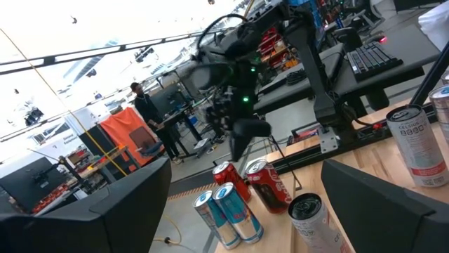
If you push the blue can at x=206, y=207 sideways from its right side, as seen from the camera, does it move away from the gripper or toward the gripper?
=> Away from the gripper
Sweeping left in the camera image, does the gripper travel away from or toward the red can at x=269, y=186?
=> Away from
